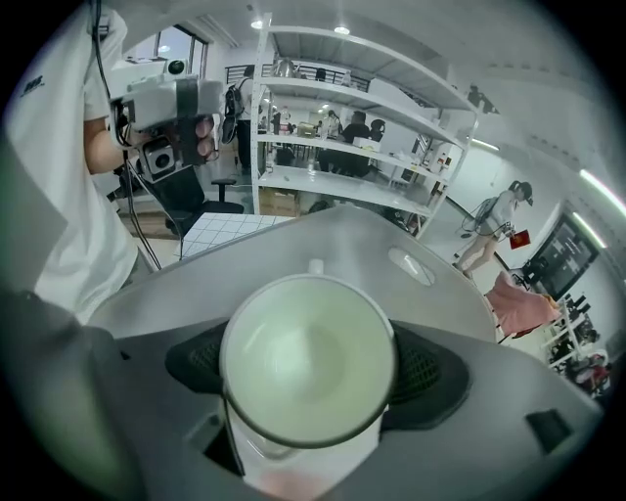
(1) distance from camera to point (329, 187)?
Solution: 1.33 metres
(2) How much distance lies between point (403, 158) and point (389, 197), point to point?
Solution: 0.45 metres
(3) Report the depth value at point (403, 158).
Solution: 1.21 metres
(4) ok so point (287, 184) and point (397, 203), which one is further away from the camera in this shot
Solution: point (397, 203)
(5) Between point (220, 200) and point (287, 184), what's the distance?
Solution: 0.67 metres
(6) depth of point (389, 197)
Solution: 1.53 metres
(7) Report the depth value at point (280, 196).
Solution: 1.34 metres
